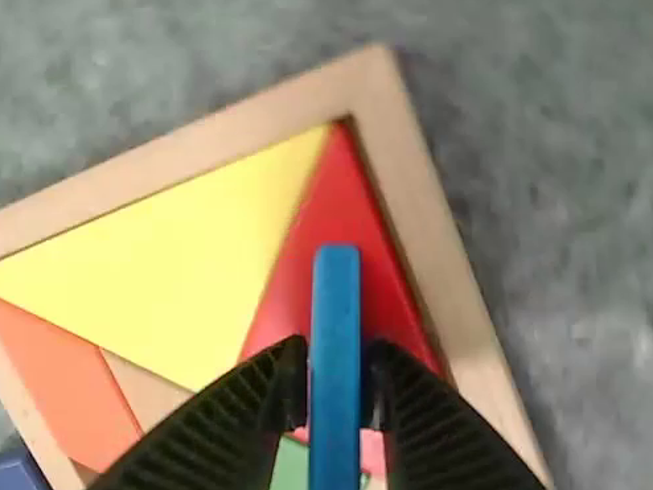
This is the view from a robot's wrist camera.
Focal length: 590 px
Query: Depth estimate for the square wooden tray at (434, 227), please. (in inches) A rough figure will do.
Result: 5 in
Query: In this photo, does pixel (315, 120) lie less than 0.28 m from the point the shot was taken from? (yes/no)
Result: Yes
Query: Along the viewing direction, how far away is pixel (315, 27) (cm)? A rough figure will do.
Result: 13 cm
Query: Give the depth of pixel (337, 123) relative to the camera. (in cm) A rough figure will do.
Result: 12 cm
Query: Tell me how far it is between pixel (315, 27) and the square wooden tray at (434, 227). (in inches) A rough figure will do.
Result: 2 in
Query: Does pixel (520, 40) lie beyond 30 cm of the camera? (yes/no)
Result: No
